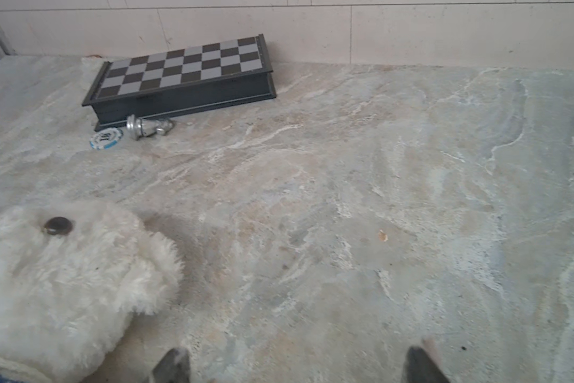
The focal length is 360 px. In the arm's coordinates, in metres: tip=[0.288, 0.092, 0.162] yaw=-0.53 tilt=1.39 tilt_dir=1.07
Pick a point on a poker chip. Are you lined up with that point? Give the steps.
Poker chip: at (109, 136)
Spot straight below the gripper: below the picture
Gap right in the picture ~ -0.245 m
Gap up in the picture ~ 0.347 m
Picture right, in the arm's axes = (cos(yaw), sin(yaw)) = (cos(-0.53), sin(-0.53)) = (0.863, -0.506)
Picture up, in the arm's axes = (-sin(yaw), cos(yaw)) = (0.506, 0.863)
Move = gap right * picture right + gap up * picture up = -0.245 * (0.863, -0.506) + 0.347 * (0.506, 0.863) = (-0.036, 0.423) m
Target = tip + move = (0.288, 0.092) + (-0.036, 0.423) = (0.252, 0.515) m
Length of the move = sqrt((-0.036)**2 + 0.423**2) = 0.425 m
Lined up (within 0.02 m)? 0.425 >= 0.02, so no
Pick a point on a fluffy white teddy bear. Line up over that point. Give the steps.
Fluffy white teddy bear: at (45, 275)
Spot straight below the gripper: below the picture
Gap right in the picture ~ -0.151 m
Gap up in the picture ~ 0.089 m
Picture right, in the arm's axes = (cos(yaw), sin(yaw)) = (cos(-0.53), sin(-0.53)) = (0.863, -0.506)
Picture up, in the arm's axes = (-sin(yaw), cos(yaw)) = (0.506, 0.863)
Move = gap right * picture right + gap up * picture up = -0.151 * (0.863, -0.506) + 0.089 * (0.506, 0.863) = (-0.085, 0.153) m
Target = tip + move = (0.288, 0.092) + (-0.085, 0.153) = (0.203, 0.245) m
Length of the move = sqrt((-0.085)**2 + 0.153**2) = 0.175 m
Lined up already (within 0.02 m)? 0.175 >= 0.02, so no
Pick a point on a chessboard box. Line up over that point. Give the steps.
Chessboard box: at (180, 99)
Spot straight below the gripper: below the picture
Gap right in the picture ~ -0.156 m
Gap up in the picture ~ 0.389 m
Picture right, in the arm's axes = (cos(yaw), sin(yaw)) = (cos(-0.53), sin(-0.53)) = (0.863, -0.506)
Picture up, in the arm's axes = (-sin(yaw), cos(yaw)) = (0.506, 0.863)
Move = gap right * picture right + gap up * picture up = -0.156 * (0.863, -0.506) + 0.389 * (0.506, 0.863) = (0.062, 0.415) m
Target = tip + move = (0.288, 0.092) + (0.062, 0.415) = (0.350, 0.507) m
Length of the move = sqrt(0.062**2 + 0.415**2) = 0.420 m
Lined up already (within 0.02 m)? 0.420 >= 0.02, so no
